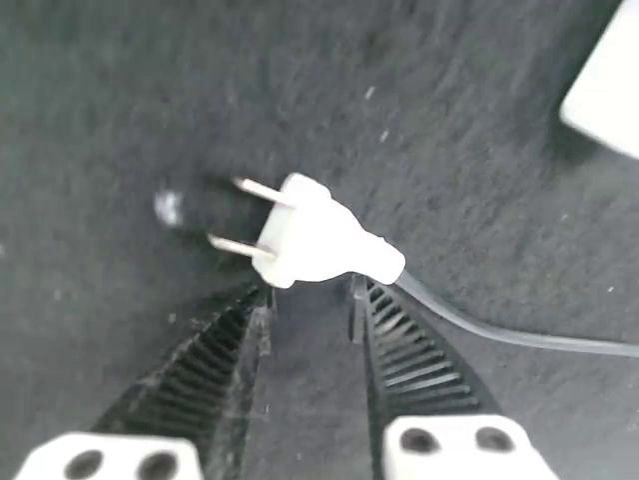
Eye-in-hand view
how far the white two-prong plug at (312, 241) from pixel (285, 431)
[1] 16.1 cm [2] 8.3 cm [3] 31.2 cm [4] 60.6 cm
2
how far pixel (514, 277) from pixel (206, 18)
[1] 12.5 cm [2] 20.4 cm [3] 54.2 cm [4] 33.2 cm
1
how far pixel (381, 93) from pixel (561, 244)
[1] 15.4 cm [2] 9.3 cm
2
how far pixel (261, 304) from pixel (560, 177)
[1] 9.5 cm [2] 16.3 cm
1
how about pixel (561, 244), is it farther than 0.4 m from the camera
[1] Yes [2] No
2
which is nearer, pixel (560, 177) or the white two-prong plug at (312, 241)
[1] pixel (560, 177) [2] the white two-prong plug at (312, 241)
2
